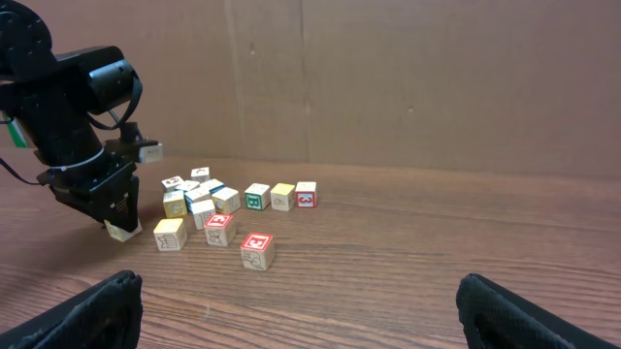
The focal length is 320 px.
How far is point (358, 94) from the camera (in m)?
0.573
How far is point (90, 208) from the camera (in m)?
0.373
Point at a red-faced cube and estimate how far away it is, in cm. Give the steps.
Location: (307, 187)
Edge pixels: (306, 182), (306, 207)
Apparent size = 207 - 182 = 25 px
Real size ≈ 3.9 cm
Distance = focal length * real size / apparent size = 320 * 3.9 / 25 = 49.9 cm
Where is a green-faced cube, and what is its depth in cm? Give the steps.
Location: (257, 192)
Edge pixels: (256, 183), (258, 209)
Apparent size = sqrt((258 - 256)^2 + (209 - 183)^2) = 26 px
Real size ≈ 4.1 cm
Distance = focal length * real size / apparent size = 320 * 4.1 / 26 = 50.5 cm
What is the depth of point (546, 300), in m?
0.311
